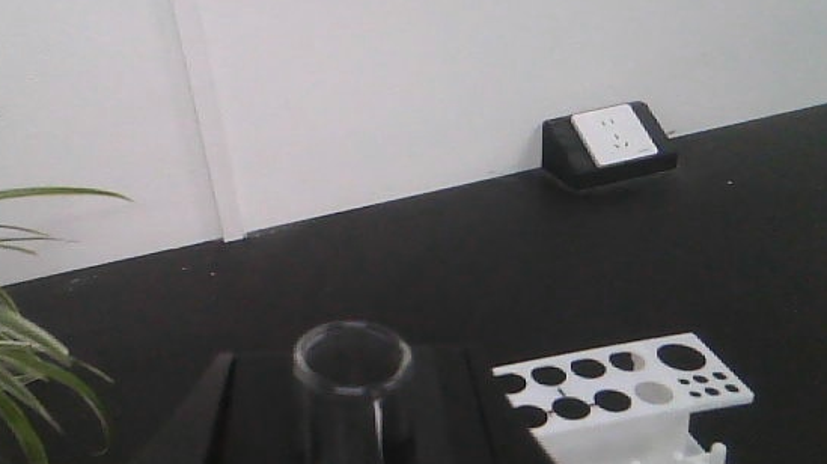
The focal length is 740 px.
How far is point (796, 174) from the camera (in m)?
0.938
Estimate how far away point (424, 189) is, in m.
1.000
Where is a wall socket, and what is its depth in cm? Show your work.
Location: (612, 131)
Opposite edges: (583, 141), (644, 127)
Span in the image = sqrt((644 - 583)**2 + (141 - 127)**2) = 63 px
Physical span ~ 8.7 cm
Distance from the camera = focal length * physical span / span in the image = 740 * 8.7 / 63 = 102.2 cm
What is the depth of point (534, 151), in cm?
102.6
